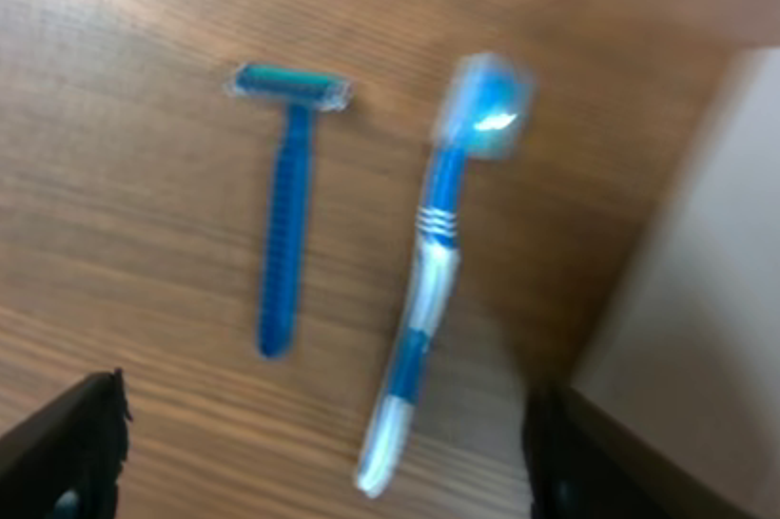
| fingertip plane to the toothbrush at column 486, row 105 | 15cm |
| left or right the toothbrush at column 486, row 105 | right |
